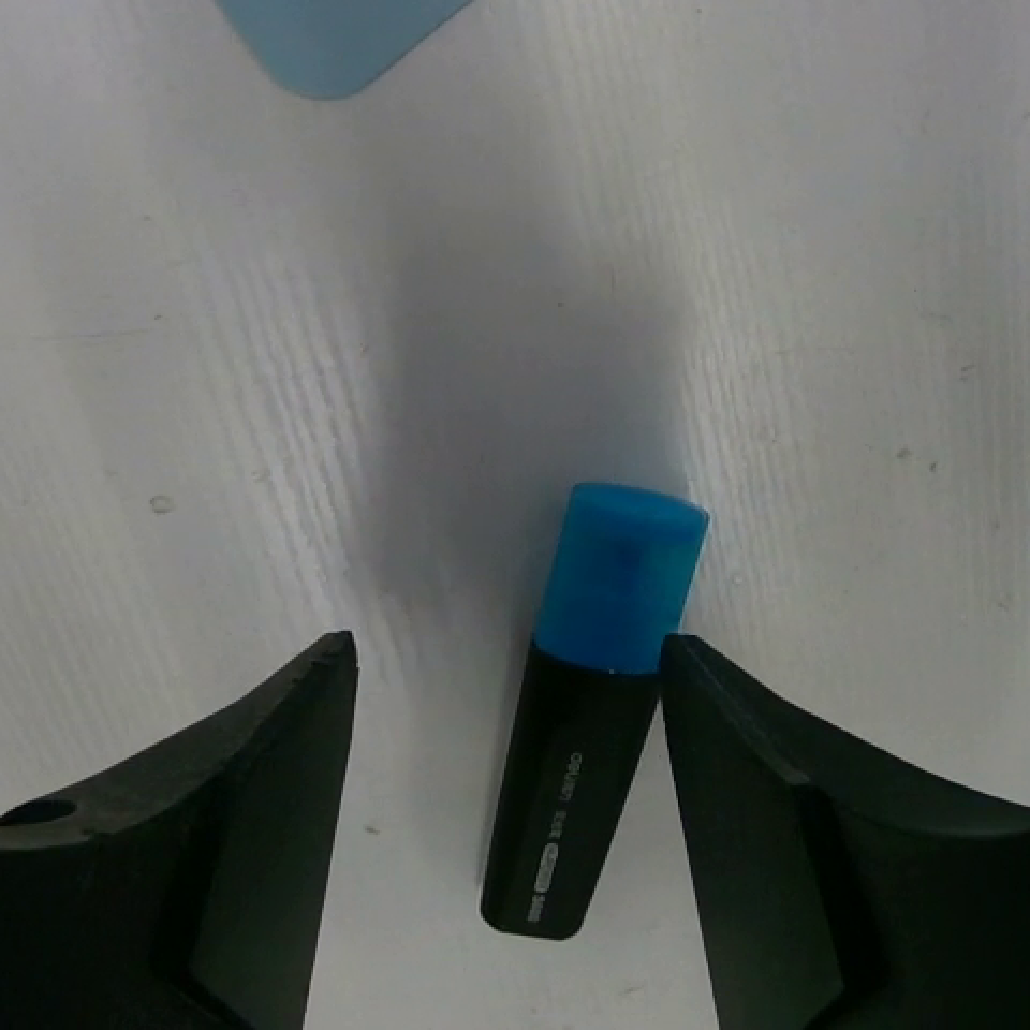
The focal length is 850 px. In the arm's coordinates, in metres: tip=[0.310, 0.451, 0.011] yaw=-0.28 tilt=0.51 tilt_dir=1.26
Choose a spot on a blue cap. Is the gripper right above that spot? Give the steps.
Blue cap: at (623, 580)
Going straight down, the gripper lands at: (504, 600)
Error right in the image ≈ 0.022 m
Error up in the image ≈ 0.010 m
Image right, in the arm's axes = (cos(yaw), sin(yaw)) = (cos(-0.28), sin(-0.28)) = (0.961, -0.276)
Image up, in the arm's axes = (-sin(yaw), cos(yaw)) = (0.276, 0.961)
Move = error right × image right + error up × image up = 0.022 × (0.961, -0.276) + 0.010 × (0.276, 0.961) = (0.024, 0.004) m
Goal = tip + move = (0.310, 0.451) + (0.024, 0.004) = (0.334, 0.455) m
Distance to move = √(0.024² + 0.004²) = 0.024 m
Lined up (within 0.02 m)? 0.024 ≥ 0.02, so no
